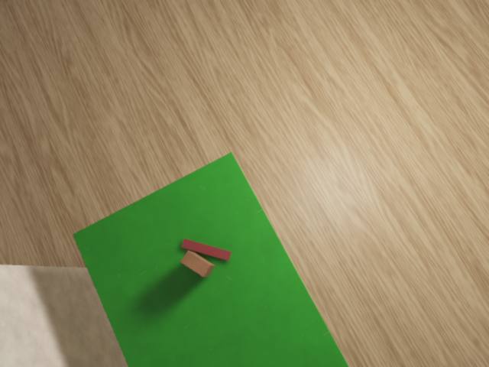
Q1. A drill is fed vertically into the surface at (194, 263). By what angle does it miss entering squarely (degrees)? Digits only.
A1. 0

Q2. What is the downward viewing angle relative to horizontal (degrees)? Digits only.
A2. 77

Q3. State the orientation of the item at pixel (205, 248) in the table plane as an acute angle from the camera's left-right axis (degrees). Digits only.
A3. 16

